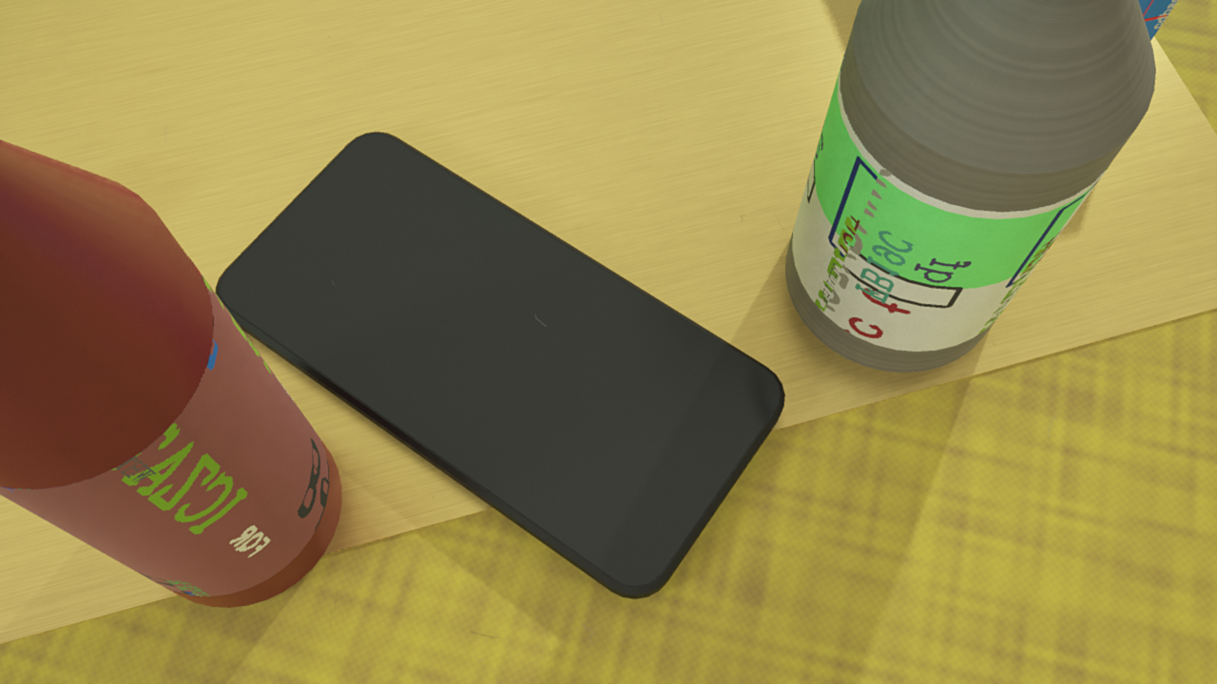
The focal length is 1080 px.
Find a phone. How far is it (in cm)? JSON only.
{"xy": [507, 359], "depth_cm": 30.4}
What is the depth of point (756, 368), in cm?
30.3
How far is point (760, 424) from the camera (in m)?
0.30
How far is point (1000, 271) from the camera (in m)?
0.26
